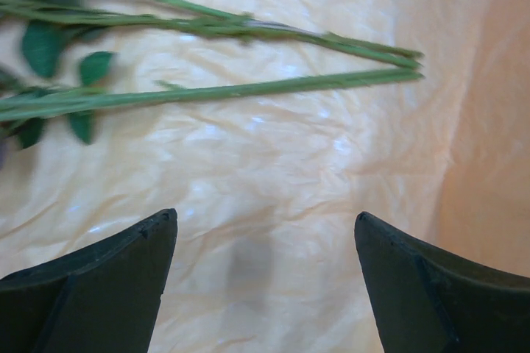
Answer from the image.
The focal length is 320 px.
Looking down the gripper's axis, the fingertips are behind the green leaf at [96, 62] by 10.4 centimeters.
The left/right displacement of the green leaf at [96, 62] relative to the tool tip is 10.8 centimeters left.
